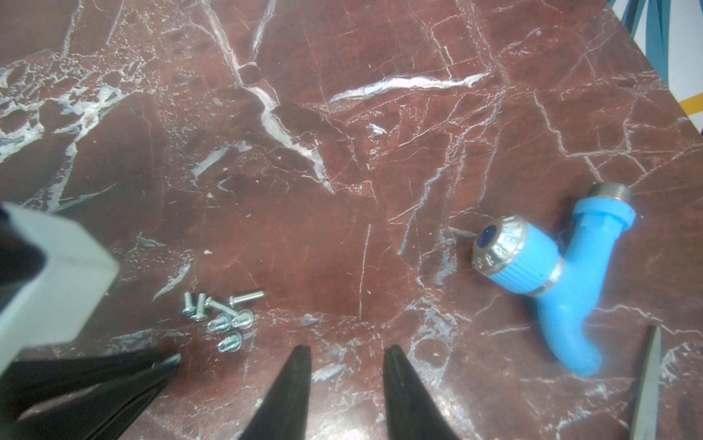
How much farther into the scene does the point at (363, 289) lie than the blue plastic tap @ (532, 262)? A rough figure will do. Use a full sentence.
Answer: Along the optical axis, the point at (363, 289) is offset behind the blue plastic tap @ (532, 262) by 36 mm.
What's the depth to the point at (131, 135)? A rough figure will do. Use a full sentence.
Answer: Along the camera's viewing axis, the point at (131, 135) is 204 mm out.
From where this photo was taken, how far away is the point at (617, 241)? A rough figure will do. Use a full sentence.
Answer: The camera's distance to the point at (617, 241) comes out to 170 mm.
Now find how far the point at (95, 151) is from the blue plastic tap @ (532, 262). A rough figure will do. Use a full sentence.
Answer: From the blue plastic tap @ (532, 262) to the point at (95, 151) it is 322 mm.
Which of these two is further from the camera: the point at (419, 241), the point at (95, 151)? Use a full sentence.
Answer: From the camera's viewpoint, the farther of the point at (419, 241) and the point at (95, 151) is the point at (95, 151).
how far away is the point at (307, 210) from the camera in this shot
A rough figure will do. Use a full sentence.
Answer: Seen from the camera, the point at (307, 210) lies at a depth of 184 mm.
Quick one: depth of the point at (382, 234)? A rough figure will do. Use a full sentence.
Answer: The camera sees the point at (382, 234) at a depth of 178 mm.
